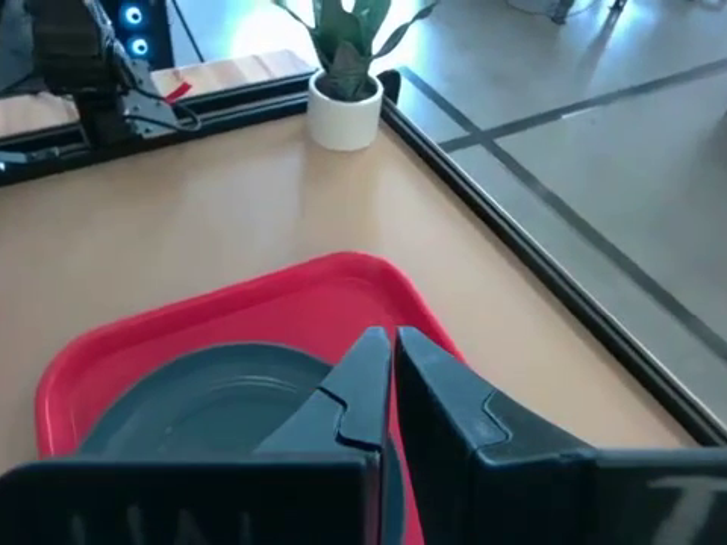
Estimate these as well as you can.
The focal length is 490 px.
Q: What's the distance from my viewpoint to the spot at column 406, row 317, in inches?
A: 19.7
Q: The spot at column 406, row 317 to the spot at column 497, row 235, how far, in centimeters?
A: 17.3
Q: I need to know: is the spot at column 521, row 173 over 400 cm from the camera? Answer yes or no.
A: no
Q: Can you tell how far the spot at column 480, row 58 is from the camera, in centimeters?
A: 261.3
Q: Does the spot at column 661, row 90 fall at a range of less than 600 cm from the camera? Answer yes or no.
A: yes
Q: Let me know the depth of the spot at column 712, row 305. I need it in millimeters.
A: 1663
